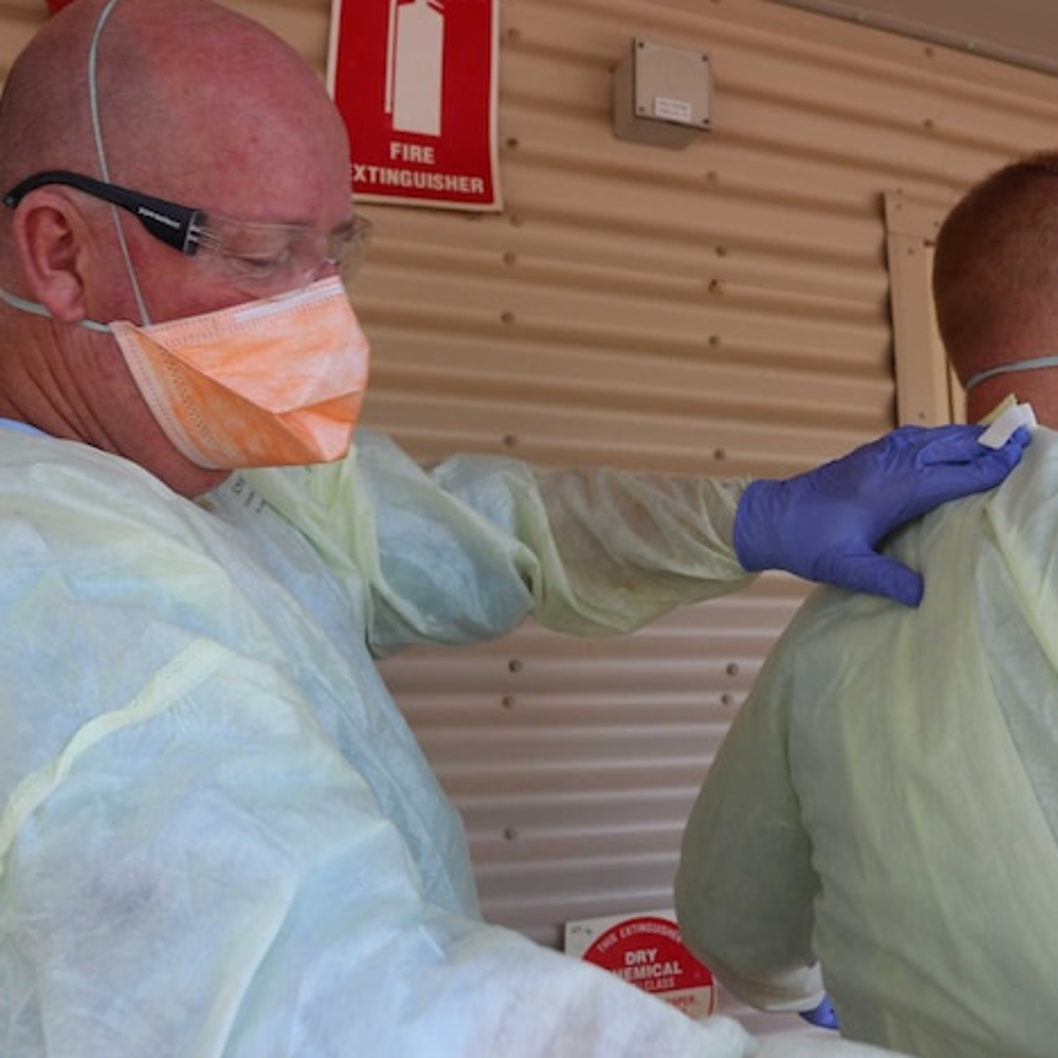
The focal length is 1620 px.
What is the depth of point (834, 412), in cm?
165.2
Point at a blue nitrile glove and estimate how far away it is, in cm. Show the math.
Location: (866, 507)
Opposite edges: (739, 559), (1027, 439)
Size in pixels = sqrt((1027 - 739)^2 + (559 - 439)^2) = 312 px
Actual size: about 20.1 cm
Depth = focal length * actual size / size in pixels = 1620 * 20.1 / 312 = 104.4 cm
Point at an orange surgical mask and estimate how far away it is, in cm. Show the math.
Location: (253, 378)
Opposite edges: (3, 296), (362, 382)
Size in pixels = sqrt((362 - 3)^2 + (382 - 296)^2) = 369 px
Actual size: about 19.7 cm
Depth = focal length * actual size / size in pixels = 1620 * 19.7 / 369 = 86.5 cm
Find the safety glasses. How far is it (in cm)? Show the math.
Location: (225, 234)
Opposite edges: (12, 189), (353, 266)
Size in pixels = sqrt((353 - 12)^2 + (266 - 189)^2) = 350 px
Actual size: about 18.4 cm
Depth = focal length * actual size / size in pixels = 1620 * 18.4 / 350 = 85.2 cm
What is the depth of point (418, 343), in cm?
143.8
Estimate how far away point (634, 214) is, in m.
1.567
